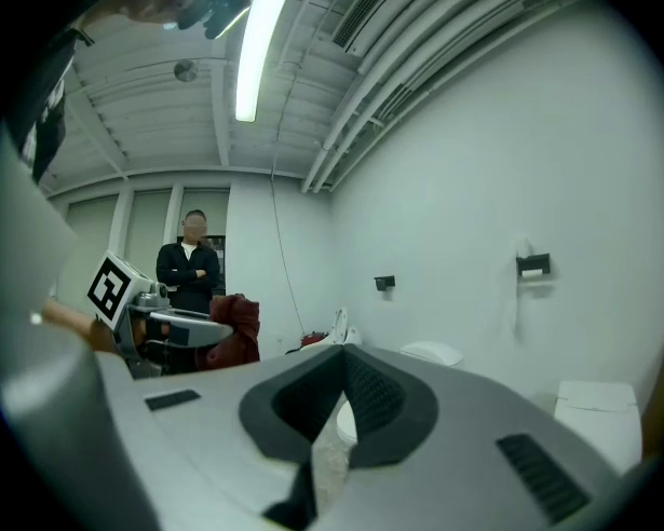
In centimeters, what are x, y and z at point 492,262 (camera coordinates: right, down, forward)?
(91.2, -1.5, 68.3)

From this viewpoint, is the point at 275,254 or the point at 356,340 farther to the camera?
the point at 275,254

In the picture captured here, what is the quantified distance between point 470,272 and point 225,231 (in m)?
2.784

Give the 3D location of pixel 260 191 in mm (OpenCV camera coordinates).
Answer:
(-1081, -1109, 2232)

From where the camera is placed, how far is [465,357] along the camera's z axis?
2.637 ft

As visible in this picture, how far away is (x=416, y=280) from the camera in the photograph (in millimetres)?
1213

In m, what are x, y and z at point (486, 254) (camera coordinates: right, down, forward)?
(0.894, -0.066, 0.716)

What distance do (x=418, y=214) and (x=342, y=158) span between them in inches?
63.72

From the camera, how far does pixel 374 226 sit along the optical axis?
1664 millimetres

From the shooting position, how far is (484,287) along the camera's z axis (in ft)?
2.409

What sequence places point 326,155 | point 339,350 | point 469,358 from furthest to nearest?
point 326,155 → point 469,358 → point 339,350

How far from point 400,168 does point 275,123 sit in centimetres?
151.6

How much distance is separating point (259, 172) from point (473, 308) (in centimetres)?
287.0

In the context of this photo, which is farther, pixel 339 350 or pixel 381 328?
pixel 381 328

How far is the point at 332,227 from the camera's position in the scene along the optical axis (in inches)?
101.64

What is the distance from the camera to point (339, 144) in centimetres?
160.1

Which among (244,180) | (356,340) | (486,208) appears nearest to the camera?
(486,208)

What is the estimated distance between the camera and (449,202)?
2.962 feet

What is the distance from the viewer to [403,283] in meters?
1.345

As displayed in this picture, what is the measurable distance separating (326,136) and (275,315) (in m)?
2.238

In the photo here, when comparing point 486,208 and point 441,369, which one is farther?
point 486,208

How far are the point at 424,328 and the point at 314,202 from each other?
2321 millimetres

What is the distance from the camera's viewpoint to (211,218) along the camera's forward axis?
2.046 meters
